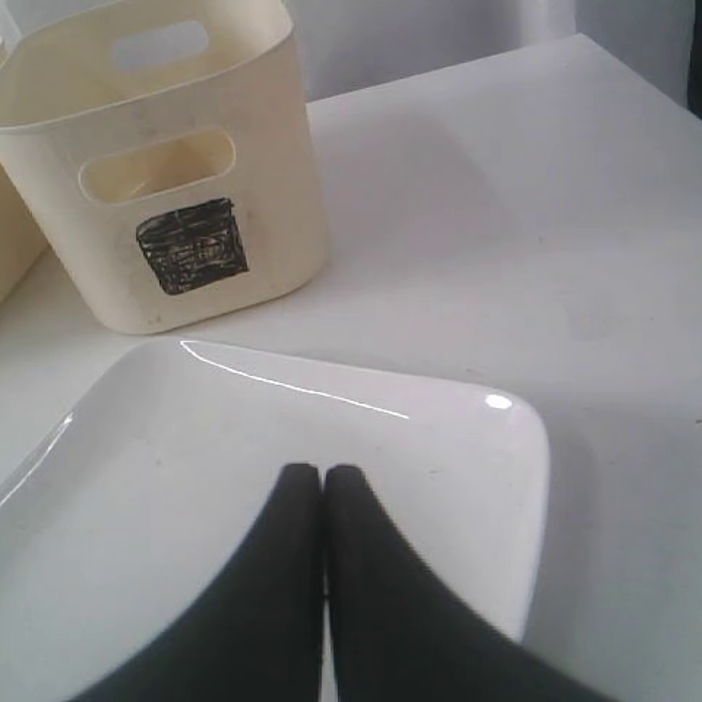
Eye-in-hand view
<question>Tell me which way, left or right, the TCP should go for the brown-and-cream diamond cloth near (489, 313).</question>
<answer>Not in view.</answer>
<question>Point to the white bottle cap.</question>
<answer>White bottle cap not found.</answer>
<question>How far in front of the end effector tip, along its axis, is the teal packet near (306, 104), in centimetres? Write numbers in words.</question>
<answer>Not in the image.</answer>
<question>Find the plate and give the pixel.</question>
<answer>(141, 468)</answer>
